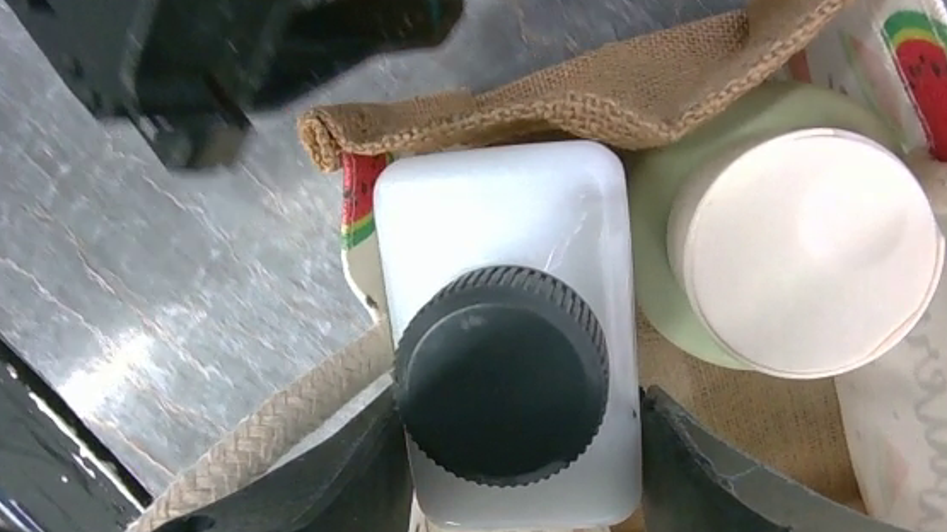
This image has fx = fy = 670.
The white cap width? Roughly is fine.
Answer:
roughly 5 centimeters
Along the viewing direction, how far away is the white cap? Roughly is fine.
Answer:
It's about 12 centimeters away.
